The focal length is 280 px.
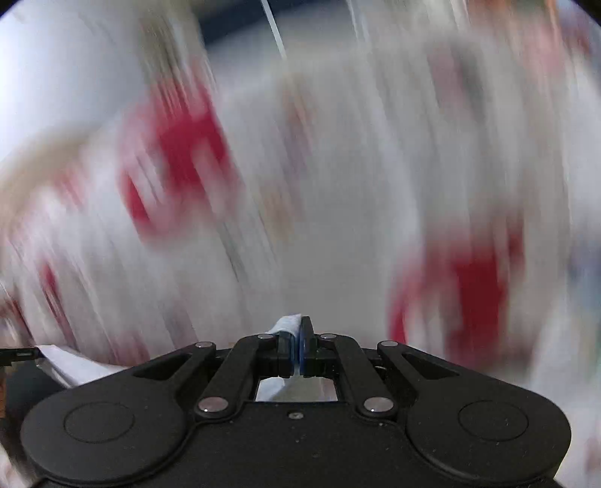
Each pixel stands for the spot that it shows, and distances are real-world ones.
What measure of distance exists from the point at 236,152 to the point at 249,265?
6.49 inches

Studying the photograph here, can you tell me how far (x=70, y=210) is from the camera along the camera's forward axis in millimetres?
542

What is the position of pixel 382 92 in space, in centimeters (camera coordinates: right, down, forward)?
(10.9, -21.0, 29.6)

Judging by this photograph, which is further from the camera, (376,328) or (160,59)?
(160,59)

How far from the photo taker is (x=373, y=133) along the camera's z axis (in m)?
0.31

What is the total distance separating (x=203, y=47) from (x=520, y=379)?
2.84 meters

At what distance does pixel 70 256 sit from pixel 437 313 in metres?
0.80

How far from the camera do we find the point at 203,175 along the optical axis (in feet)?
1.29

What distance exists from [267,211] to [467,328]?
0.32 meters

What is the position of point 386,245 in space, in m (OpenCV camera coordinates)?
(0.113, -0.017, 0.339)

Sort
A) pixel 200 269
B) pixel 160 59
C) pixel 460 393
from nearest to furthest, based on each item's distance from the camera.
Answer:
pixel 460 393 → pixel 200 269 → pixel 160 59

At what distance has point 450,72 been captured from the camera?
260 millimetres

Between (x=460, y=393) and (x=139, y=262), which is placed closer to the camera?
(x=460, y=393)

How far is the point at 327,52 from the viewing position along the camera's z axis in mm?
309

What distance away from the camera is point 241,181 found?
0.38 meters

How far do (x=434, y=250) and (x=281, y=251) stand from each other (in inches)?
7.90

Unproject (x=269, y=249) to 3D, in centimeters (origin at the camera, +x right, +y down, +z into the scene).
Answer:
(-3.7, -1.3, 38.7)

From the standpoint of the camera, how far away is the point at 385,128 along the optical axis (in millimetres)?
307

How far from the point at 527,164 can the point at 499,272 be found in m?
0.15

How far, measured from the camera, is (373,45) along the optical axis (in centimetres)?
28.6

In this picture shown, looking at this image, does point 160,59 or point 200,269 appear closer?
point 200,269

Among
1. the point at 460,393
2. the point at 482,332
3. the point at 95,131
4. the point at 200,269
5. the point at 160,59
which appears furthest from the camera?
the point at 160,59

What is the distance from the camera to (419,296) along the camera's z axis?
1.076 ft
